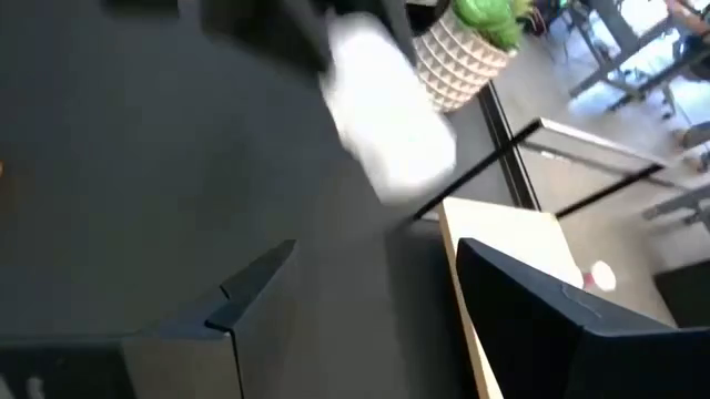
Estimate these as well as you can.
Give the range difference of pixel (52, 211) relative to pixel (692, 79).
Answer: -8.5 feet
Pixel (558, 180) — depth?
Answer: 7.2 feet
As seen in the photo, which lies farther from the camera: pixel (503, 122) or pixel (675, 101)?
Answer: Pixel (675, 101)
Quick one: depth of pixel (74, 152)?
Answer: 1.0 feet
